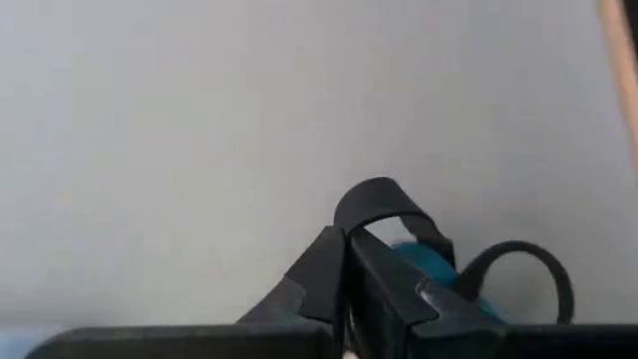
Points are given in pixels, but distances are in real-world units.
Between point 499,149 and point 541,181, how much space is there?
2.8 cm

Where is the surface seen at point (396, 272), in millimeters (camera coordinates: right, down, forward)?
(15, 18, 77)

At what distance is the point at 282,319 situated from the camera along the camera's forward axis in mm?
59

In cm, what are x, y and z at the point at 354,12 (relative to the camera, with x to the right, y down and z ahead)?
(2.2, -10.5, 24.7)

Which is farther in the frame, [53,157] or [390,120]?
[53,157]

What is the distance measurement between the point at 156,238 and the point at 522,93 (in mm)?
234

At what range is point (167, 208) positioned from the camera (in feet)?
0.801

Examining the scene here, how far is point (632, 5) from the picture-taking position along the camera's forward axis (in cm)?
22.4

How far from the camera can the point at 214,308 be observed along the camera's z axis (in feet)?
0.755

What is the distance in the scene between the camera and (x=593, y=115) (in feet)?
0.717

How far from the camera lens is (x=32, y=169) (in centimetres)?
26.2

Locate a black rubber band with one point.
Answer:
(384, 204)

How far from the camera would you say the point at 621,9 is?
0.738ft

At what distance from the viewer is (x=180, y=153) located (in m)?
0.249

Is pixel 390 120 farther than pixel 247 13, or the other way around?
pixel 247 13

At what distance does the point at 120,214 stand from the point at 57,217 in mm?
46

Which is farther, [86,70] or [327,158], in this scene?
[86,70]

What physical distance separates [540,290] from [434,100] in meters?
0.118
